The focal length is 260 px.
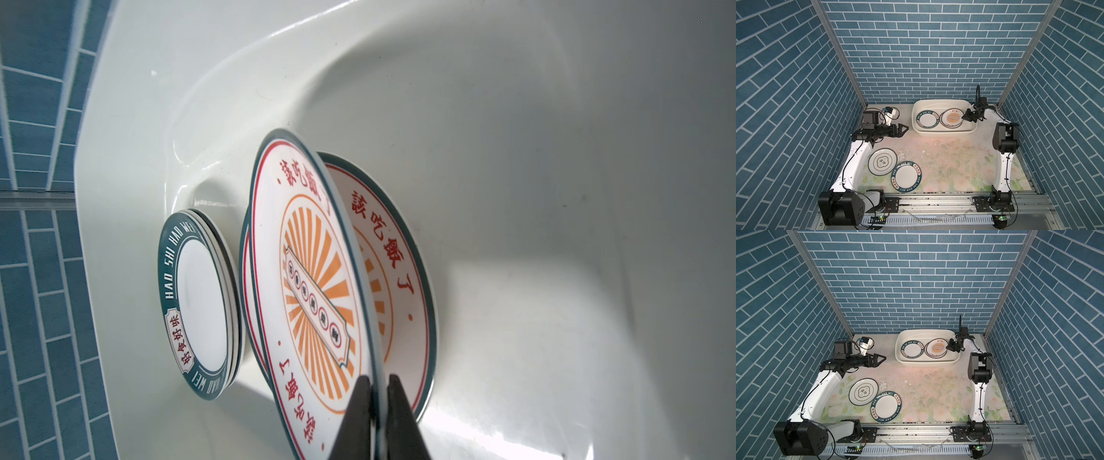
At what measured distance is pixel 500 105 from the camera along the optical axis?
0.351 feet

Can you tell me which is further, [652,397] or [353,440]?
[652,397]

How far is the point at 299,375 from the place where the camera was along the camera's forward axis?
176 millimetres

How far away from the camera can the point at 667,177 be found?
0.270 feet

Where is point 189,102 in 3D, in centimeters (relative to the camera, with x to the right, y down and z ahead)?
(-14.1, -9.8, 20.2)

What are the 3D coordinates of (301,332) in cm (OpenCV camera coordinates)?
(-4.5, 5.9, 17.0)

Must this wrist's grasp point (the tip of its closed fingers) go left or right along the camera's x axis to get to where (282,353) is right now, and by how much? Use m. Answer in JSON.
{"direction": "left", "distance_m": 0.066}

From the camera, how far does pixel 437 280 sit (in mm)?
134

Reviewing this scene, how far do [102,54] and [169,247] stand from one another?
19.5cm

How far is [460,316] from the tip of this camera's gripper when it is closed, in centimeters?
5.7

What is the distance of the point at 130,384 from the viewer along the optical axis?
0.295 meters

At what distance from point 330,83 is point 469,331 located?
14.6 cm

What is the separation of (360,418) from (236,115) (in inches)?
8.47

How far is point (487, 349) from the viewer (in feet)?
0.402

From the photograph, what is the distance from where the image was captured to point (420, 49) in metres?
0.117

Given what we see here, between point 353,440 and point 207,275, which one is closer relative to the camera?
point 353,440

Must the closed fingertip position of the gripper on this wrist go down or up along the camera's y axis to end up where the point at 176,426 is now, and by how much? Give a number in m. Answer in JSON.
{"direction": "down", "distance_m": 0.155}

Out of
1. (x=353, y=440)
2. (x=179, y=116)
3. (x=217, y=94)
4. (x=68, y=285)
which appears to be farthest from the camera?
(x=68, y=285)

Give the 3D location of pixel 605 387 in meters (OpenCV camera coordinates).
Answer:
(0.089, 0.053, 0.098)

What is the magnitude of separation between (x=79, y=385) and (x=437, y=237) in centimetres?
86.6

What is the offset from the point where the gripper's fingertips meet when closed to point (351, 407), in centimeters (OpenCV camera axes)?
(-0.6, -0.3, -1.8)

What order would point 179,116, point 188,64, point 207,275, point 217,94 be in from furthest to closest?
point 207,275 > point 179,116 > point 217,94 > point 188,64

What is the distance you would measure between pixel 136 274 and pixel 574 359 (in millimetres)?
414

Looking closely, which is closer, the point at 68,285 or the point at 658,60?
the point at 658,60

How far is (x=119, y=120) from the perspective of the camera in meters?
0.228

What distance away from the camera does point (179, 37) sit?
0.468 feet

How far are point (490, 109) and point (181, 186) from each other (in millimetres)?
342
